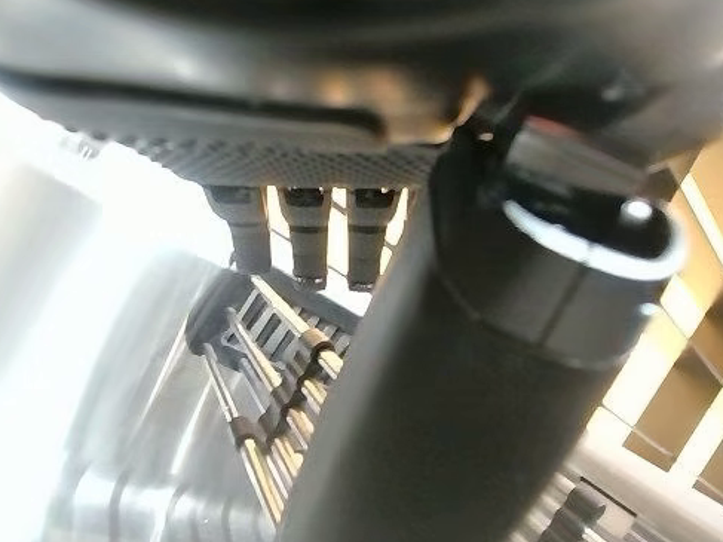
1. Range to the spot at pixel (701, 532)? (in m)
0.24 meters
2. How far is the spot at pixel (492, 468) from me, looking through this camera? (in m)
0.05 meters
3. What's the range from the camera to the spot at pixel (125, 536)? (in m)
0.31 meters
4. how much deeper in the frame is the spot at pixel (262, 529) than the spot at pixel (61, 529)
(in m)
0.07 meters
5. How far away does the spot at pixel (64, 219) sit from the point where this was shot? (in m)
0.29 meters
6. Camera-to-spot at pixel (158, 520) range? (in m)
0.33 meters
